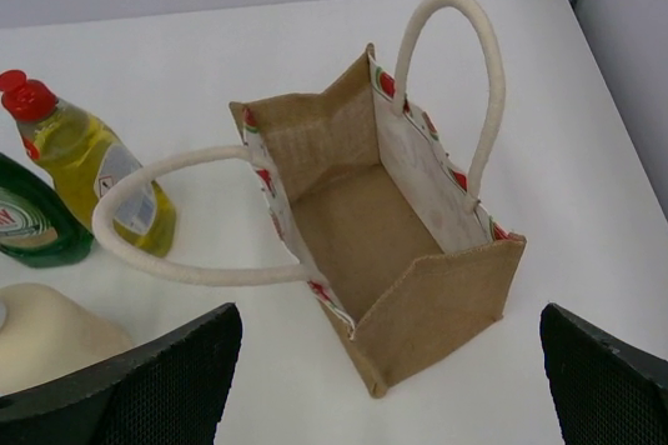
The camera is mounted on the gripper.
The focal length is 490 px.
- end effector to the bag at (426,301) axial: 10.5 cm
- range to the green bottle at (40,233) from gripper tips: 43.3 cm
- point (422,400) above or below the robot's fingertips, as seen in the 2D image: Below
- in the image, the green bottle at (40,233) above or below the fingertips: Above
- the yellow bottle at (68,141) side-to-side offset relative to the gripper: Left by 23.9 cm
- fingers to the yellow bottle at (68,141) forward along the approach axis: 20.6 cm
